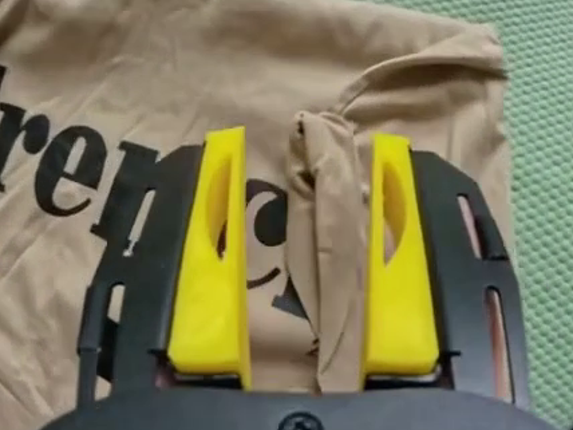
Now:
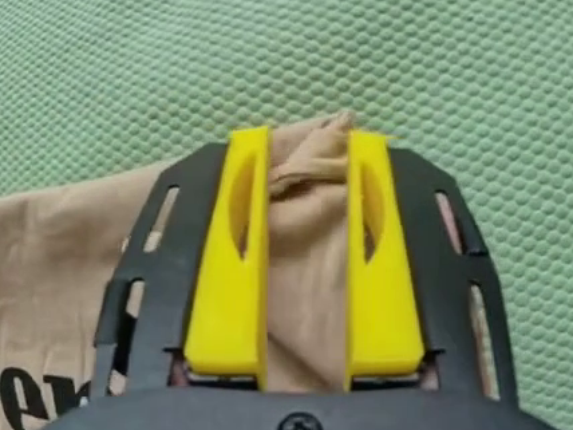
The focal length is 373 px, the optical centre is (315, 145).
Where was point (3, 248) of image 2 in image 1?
[168, 8]
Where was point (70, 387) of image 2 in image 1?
[150, 159]
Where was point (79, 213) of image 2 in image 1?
[277, 2]
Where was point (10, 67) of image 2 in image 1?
out of view
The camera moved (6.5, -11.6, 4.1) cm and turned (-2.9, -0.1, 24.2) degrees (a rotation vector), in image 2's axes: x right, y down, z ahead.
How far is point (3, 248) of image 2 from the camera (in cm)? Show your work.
Match in image 1: (168, 8)
Lens distortion: too large to triangulate
Estimated depth ≈ 17.6 cm
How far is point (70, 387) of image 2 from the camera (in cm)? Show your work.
Match in image 1: (150, 159)
Lens distortion: too large to triangulate
Estimated depth ≈ 17.9 cm
